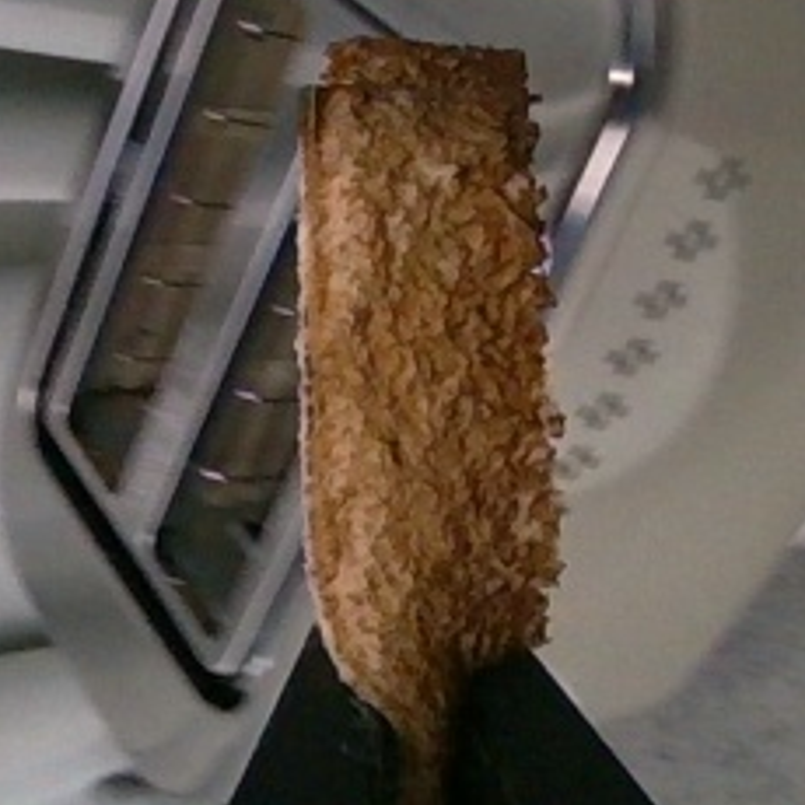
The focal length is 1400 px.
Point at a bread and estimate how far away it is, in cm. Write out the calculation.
Location: (432, 509)
Edge pixels: (314, 582), (555, 573)
Size in the image = sqrt((555 - 314)**2 + (582 - 573)**2) = 241 px
Real size ~ 1.6 cm
Depth = focal length * real size / size in the image = 1400 * 1.6 / 241 = 9.3 cm
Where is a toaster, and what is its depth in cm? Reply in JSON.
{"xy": [789, 99], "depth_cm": 25.9}
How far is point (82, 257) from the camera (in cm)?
37.4
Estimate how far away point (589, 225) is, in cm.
24.6
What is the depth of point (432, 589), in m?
0.086
